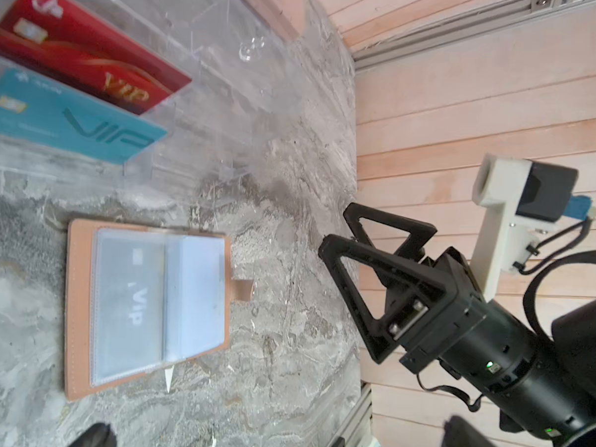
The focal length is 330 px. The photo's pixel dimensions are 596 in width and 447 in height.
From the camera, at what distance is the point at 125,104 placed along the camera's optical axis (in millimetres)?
201

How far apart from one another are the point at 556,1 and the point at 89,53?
78.2cm

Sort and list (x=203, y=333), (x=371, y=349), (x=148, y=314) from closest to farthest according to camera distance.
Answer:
(x=371, y=349), (x=148, y=314), (x=203, y=333)

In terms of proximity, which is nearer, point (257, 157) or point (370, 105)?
point (257, 157)

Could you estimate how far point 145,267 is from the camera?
0.770 feet

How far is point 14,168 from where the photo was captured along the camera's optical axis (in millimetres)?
177

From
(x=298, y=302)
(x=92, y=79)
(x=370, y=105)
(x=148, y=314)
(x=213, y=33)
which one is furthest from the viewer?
(x=370, y=105)

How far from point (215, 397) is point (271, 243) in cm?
17.7

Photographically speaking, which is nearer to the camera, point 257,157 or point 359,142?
point 257,157

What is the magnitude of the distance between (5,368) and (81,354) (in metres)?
0.04

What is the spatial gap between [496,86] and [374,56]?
255 millimetres

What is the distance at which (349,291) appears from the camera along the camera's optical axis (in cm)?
21.1

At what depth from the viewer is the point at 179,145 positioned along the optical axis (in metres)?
0.29

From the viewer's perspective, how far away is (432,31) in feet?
2.40

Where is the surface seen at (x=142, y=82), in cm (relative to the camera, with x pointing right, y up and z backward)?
(-8.9, 7.5, -18.9)

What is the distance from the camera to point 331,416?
1.842 ft

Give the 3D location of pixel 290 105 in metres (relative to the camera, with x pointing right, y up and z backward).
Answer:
(-0.013, 0.153, -0.477)

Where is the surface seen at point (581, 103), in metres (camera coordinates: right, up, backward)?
(0.511, 0.201, -0.652)

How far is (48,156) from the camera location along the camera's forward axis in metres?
0.19

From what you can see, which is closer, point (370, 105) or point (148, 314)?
point (148, 314)

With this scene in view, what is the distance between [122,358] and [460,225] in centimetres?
69.5

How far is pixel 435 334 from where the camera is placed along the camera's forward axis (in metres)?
0.19
